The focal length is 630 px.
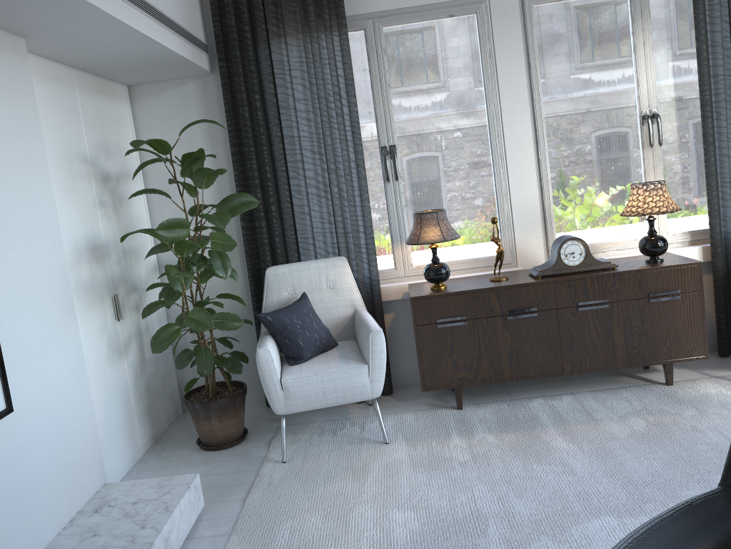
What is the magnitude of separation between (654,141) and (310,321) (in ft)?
6.85

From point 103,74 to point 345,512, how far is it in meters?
2.35

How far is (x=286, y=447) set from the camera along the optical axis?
3.00 meters

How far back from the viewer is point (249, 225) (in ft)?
11.4

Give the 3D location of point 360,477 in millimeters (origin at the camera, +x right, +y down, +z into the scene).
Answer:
(-19, 934, 2586)

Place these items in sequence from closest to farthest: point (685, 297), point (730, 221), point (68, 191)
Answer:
point (68, 191) < point (685, 297) < point (730, 221)

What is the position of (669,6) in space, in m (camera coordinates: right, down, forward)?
(1.62, -1.29, 3.37)

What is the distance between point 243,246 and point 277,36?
116 centimetres

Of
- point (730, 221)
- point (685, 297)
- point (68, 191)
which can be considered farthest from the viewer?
point (730, 221)

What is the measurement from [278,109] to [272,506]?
6.48 ft

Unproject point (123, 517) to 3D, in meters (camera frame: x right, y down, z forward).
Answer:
(-0.85, 0.94, 2.22)

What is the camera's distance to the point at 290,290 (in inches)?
129

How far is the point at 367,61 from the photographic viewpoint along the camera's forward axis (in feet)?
11.3

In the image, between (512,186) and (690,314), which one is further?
(512,186)

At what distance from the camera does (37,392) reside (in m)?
2.15

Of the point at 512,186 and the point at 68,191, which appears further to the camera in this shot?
the point at 512,186

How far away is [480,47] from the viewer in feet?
11.2

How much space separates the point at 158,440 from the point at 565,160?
2657 mm

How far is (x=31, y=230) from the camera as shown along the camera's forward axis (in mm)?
2233

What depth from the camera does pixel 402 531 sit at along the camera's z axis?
2.16 m

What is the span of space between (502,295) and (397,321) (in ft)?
2.44

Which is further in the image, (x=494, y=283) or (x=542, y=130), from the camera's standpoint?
(x=542, y=130)

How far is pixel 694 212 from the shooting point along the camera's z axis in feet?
11.5
